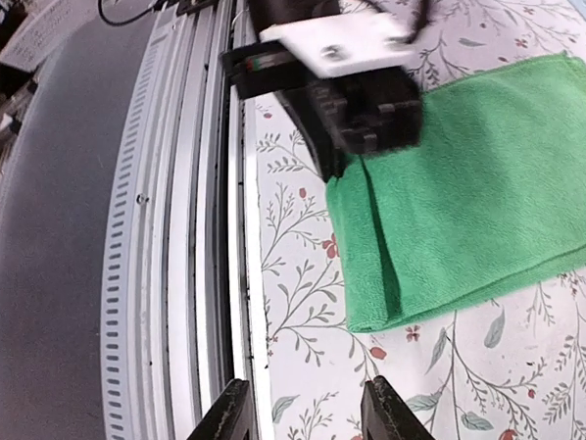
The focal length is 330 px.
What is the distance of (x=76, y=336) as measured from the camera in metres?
0.284

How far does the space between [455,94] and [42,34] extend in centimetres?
87.7

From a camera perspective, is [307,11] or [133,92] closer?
[307,11]

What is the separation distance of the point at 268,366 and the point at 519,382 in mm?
171

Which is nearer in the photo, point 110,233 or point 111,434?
point 111,434

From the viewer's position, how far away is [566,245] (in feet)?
0.537

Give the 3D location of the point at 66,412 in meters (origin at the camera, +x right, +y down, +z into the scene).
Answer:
(-0.246, 0.205, 0.261)

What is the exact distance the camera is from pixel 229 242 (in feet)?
0.928

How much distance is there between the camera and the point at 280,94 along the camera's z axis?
17.1 centimetres

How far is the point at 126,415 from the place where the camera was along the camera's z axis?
0.780 feet

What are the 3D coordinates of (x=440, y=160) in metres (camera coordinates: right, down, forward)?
(0.101, -0.041, 0.211)

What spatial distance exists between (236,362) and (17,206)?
0.463m

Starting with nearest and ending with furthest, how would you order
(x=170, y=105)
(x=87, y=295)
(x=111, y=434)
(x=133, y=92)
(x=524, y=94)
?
(x=524, y=94)
(x=111, y=434)
(x=87, y=295)
(x=170, y=105)
(x=133, y=92)

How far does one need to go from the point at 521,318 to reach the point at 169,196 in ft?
0.997

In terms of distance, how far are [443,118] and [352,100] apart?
15.0 cm

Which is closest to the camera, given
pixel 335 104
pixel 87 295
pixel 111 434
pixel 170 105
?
pixel 335 104

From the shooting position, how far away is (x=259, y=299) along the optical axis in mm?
242

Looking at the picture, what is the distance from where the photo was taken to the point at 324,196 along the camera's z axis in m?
0.248

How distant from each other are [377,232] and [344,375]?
0.096 meters

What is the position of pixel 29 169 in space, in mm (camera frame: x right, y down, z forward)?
(-443, -85, 438)

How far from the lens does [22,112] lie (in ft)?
1.821

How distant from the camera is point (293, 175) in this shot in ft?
0.860

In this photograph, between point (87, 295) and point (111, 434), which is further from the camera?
point (87, 295)
